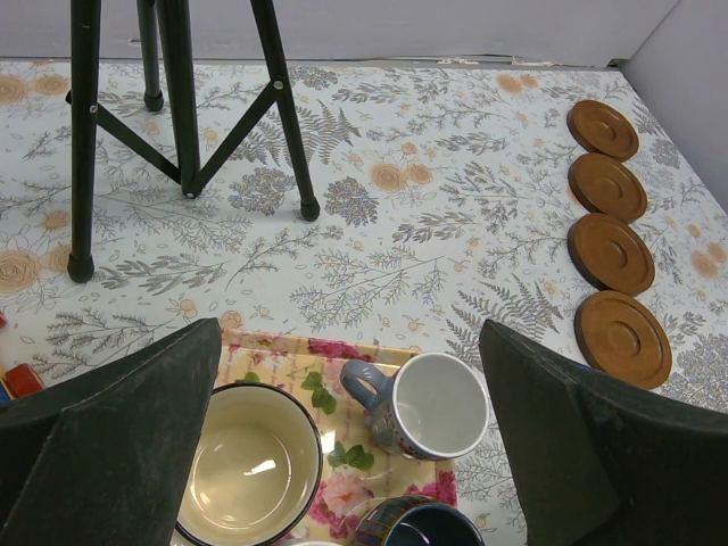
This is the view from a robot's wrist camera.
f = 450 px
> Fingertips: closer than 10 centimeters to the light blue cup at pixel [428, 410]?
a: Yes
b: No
b
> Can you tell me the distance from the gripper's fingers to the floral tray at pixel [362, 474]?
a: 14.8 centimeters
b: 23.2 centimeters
b
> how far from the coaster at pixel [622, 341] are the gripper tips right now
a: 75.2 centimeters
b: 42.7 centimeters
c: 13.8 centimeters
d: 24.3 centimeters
b
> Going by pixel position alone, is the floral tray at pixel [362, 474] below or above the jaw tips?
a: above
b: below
b
